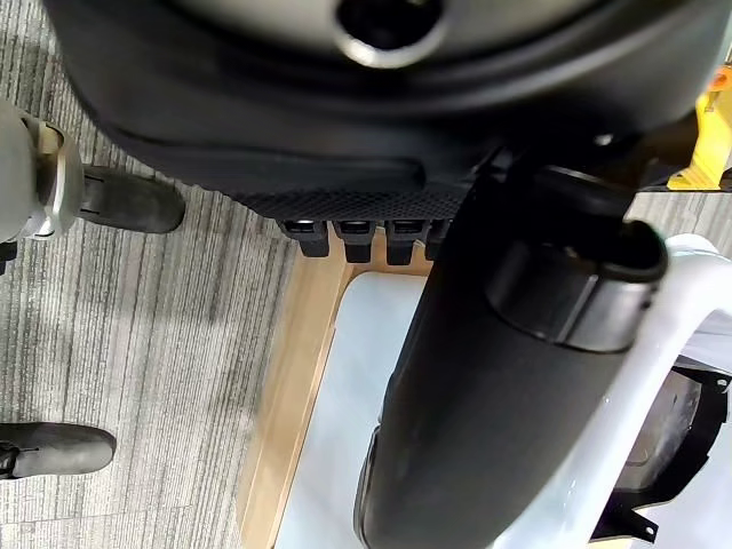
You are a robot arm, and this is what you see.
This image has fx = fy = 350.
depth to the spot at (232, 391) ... 540 mm
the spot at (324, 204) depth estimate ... 85 mm
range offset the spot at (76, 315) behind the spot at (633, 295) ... 390 mm
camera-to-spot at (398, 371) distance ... 84 mm
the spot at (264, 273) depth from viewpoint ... 513 mm
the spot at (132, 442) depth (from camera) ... 506 mm
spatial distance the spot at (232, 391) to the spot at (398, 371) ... 532 mm
